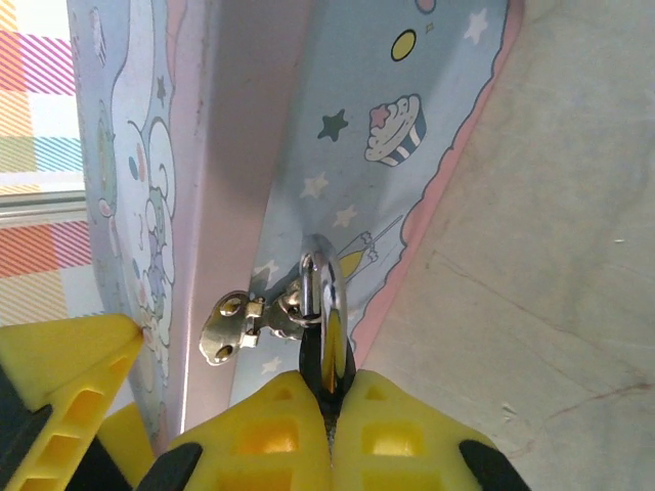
**Where in the image can you see the padlock? Return JSON.**
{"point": [323, 307]}

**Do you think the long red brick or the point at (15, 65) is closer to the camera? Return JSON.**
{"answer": null}

**What's the straight distance from the point at (112, 120) over to the point at (246, 167) in cm? Return JSON.**
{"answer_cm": 6.6}

**How much is the distance from the point at (483, 416) to the point at (112, 84) in cm? Return JSON.**
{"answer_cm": 13.9}

